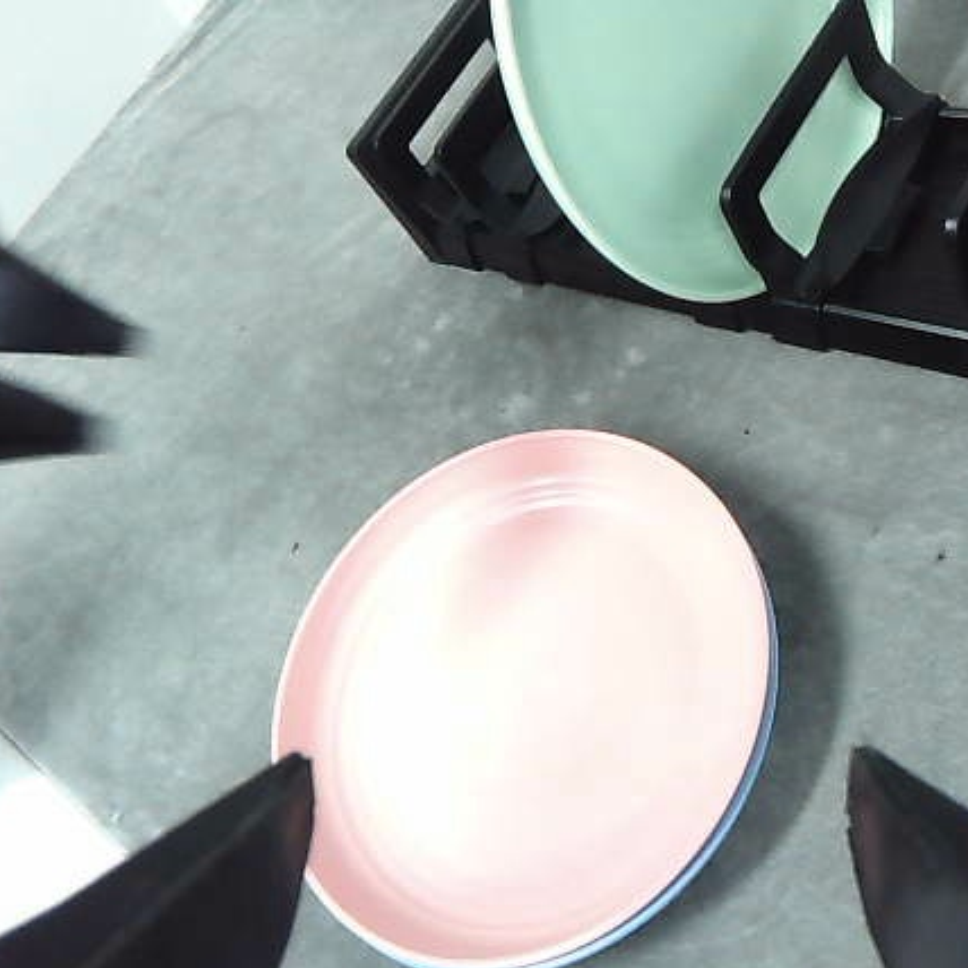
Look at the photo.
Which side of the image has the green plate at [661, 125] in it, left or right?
right
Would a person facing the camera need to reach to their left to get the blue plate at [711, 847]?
yes
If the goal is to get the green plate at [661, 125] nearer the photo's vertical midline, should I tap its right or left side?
right
